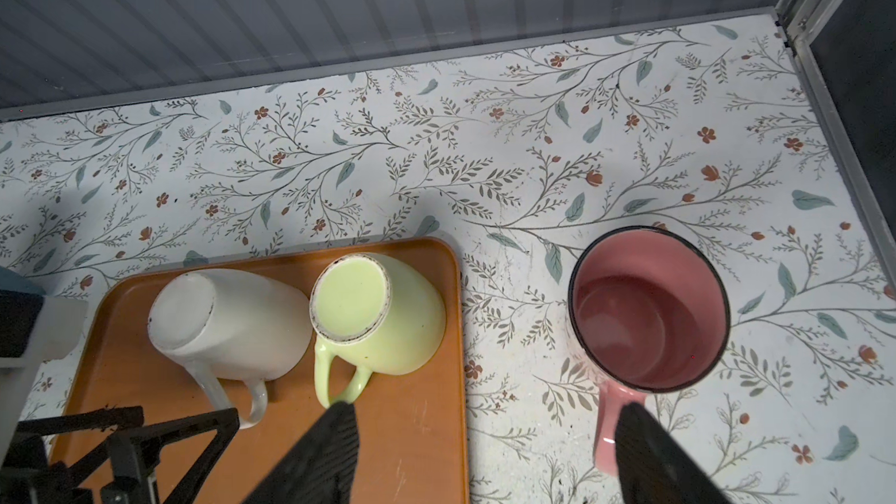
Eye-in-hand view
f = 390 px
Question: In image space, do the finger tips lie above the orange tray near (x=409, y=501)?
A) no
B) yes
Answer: B

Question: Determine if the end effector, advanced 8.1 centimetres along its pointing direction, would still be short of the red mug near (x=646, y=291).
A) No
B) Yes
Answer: B

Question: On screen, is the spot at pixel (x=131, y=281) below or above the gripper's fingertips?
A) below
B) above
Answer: B

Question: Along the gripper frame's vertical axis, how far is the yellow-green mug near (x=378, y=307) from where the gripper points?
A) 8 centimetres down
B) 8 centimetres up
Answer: A

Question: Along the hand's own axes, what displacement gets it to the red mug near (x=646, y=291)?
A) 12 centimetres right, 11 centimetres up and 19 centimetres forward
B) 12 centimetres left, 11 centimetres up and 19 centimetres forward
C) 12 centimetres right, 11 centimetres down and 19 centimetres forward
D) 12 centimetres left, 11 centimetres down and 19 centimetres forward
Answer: C

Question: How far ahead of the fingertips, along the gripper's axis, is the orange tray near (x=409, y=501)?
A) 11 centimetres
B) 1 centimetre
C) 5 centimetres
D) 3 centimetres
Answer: A

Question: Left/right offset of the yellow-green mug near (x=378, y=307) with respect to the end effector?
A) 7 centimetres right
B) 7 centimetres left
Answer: B

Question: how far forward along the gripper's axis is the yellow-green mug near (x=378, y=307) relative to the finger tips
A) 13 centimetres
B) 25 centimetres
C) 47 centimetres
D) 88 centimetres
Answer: A

